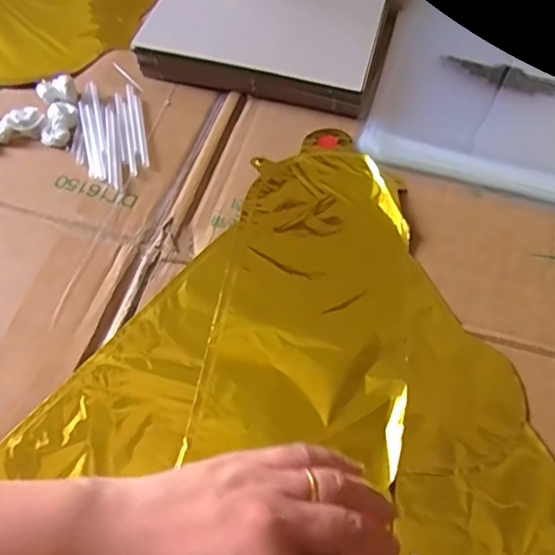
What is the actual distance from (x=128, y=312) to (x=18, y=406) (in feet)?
0.289

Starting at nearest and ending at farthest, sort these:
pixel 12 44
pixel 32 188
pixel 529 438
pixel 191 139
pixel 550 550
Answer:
pixel 550 550 < pixel 529 438 < pixel 32 188 < pixel 191 139 < pixel 12 44

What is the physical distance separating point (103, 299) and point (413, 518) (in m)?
0.236

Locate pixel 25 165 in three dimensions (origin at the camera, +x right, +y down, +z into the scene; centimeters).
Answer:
(-19.4, -8.5, 44.8)

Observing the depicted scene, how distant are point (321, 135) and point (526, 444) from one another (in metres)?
0.281

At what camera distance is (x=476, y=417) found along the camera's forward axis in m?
0.350

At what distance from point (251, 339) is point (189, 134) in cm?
20.1

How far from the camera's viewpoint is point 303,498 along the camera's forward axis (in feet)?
0.794

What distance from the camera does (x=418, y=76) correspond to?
1.728 ft

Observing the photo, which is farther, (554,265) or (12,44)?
(12,44)

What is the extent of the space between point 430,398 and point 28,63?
18.11 inches

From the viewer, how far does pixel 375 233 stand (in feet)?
1.386

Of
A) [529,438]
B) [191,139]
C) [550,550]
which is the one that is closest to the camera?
[550,550]

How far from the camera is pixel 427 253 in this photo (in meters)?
0.418

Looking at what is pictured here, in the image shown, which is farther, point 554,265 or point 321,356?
point 554,265

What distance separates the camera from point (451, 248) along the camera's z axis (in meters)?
0.424

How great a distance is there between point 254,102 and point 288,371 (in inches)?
10.13

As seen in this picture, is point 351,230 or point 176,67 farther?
point 176,67

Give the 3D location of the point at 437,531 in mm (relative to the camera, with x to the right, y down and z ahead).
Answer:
(89, 141, 313)

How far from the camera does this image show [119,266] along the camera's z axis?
15.71 inches

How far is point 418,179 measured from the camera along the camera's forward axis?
46.0cm

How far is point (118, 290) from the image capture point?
0.388 metres

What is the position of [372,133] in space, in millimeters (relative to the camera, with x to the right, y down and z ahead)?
(76, -115, 478)
